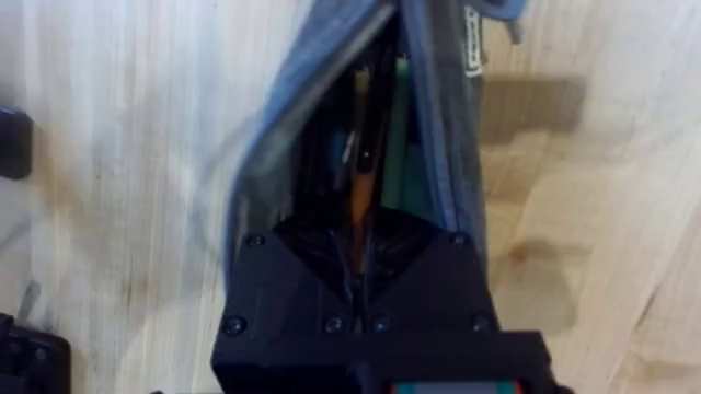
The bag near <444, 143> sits 17 cm from the camera.
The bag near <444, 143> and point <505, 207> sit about 9 cm from each other.
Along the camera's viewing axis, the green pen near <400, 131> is 18 cm out.
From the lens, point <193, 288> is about 27 cm away.
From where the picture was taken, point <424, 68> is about 17 cm away.
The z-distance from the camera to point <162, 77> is 24 cm.
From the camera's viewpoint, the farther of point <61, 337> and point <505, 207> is point <61, 337>.
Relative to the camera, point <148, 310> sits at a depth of 27 cm.
